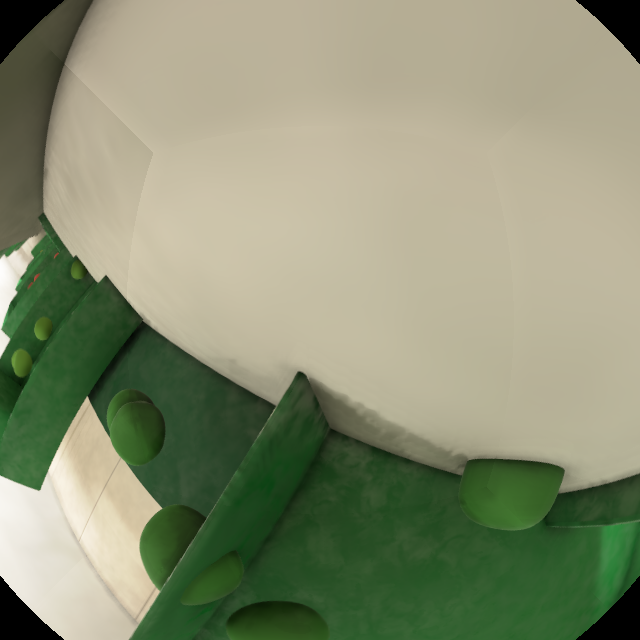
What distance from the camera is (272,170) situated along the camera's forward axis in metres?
0.075

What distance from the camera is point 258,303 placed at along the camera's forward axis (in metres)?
0.158

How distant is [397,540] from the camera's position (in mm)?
248

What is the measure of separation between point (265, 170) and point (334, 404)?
233 mm

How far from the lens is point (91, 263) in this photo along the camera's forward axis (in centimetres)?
55.9

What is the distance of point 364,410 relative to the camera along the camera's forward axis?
0.739 feet

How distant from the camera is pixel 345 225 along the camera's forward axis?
8.1 cm

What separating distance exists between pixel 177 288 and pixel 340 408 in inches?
8.48

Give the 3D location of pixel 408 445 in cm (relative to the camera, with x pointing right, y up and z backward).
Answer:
(10.8, -15.4, -26.2)

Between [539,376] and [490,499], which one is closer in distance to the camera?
[539,376]

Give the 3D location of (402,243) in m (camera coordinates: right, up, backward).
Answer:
(0.027, 0.025, -0.076)

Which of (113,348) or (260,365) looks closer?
(260,365)

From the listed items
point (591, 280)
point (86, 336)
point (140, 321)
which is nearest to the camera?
point (591, 280)

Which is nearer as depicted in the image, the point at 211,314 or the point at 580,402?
the point at 580,402

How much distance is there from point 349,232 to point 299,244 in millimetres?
25

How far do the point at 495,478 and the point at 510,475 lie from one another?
17 mm

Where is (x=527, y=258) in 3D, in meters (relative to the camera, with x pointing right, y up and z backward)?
(0.062, 0.018, -0.054)

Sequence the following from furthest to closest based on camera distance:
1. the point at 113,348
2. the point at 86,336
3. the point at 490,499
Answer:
the point at 113,348
the point at 86,336
the point at 490,499

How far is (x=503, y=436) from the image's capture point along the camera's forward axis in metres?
0.139

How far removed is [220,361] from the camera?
0.397 meters

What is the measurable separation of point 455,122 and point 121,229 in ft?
0.947

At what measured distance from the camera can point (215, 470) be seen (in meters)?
0.385

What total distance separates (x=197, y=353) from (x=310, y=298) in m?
0.446
